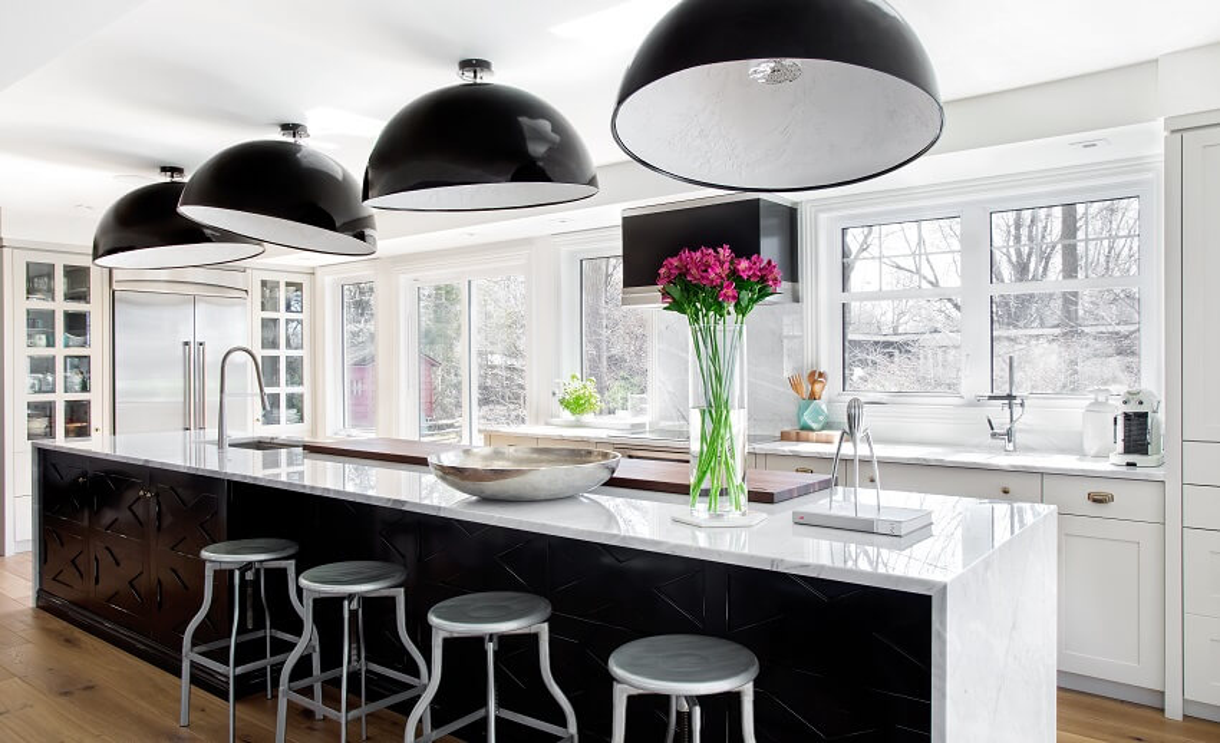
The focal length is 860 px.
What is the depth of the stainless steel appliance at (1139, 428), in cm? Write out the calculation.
Edge pixels: (1137, 389), (1137, 467)
Real size ≈ 29.9 cm
Size in the image = 467 - 389 = 78 px
Depth = focal length · real size / size in the image = 860 · 29.9 / 78 = 329.7 cm
